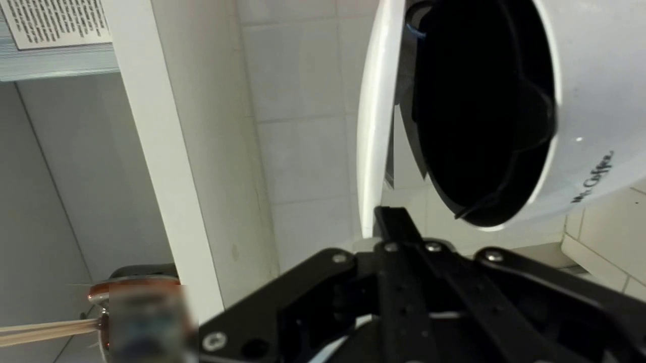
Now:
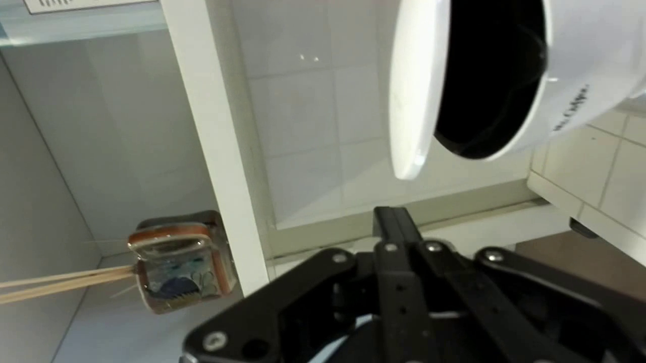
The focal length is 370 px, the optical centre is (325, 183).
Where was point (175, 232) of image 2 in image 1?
[142, 285]
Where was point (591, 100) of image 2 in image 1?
[618, 168]
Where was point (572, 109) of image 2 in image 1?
[594, 179]
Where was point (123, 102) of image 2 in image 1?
[131, 140]
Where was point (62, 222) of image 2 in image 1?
[58, 257]
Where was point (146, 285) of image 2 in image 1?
[108, 343]
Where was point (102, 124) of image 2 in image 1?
[108, 161]
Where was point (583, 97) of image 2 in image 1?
[607, 165]
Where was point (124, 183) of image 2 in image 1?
[126, 221]
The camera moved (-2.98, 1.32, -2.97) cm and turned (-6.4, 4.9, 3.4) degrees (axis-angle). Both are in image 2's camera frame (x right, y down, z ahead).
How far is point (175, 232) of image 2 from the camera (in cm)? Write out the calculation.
Match in image 1: (142, 285)
Lens distortion: small
Without the rotation = (142, 285) rotated by (6.4, -4.9, -3.4) degrees = (112, 257)
Parallax in x = 112 − 175 = -63 px
Pixels from centre = 112 − 325 = -213 px
Depth = (focal length × move right − pixels from centre × move ahead) ÷ parallax = (370 × (-2.98) − (-213) × (-2.97)) ÷ (-63) = (-1102.6 − 632.61) ÷ (-63) = -1735.21 ÷ (-63) = 27.5 cm
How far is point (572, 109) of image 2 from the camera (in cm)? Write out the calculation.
Match in image 1: (594, 179)
Lens distortion: small
Without the rotation = (594, 179) rotated by (6.4, -4.9, -3.4) degrees = (549, 124)
Parallax in x = 549 − 572 = -23 px
Pixels from centre = 549 − 325 = 224 px
Depth = (focal length × move right − pixels from centre × move ahead) ÷ parallax = (370 × (-2.98) − 224 × (-2.97)) ÷ (-23) = (-1102.6 − (-665.28)) ÷ (-23) = -437.32 ÷ (-23) = 19.0 cm
